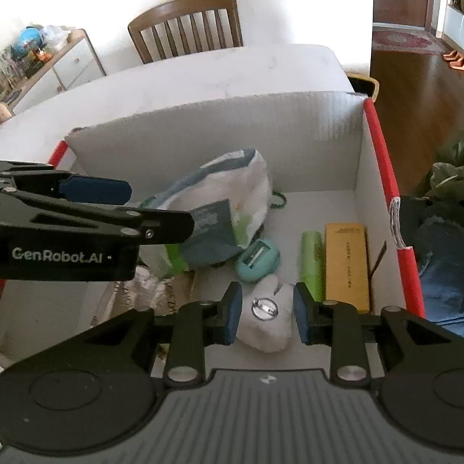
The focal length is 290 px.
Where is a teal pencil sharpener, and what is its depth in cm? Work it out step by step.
Location: (259, 260)
Edge pixels: (236, 272), (278, 249)
Apparent span = √((278 - 236)² + (272 - 249)²) = 48 px
Physical span ≈ 3.7 cm
Distance from the camera = focal length × physical span / apparent span = 290 × 3.7 / 48 = 22.4 cm
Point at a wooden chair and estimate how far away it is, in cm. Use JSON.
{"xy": [184, 7], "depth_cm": 83.9}
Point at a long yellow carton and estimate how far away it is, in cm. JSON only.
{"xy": [347, 264], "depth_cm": 19.6}
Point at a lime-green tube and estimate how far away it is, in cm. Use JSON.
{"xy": [312, 264], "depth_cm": 21.8}
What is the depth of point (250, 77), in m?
0.415
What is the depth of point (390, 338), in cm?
7.2
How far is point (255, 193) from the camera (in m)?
0.203
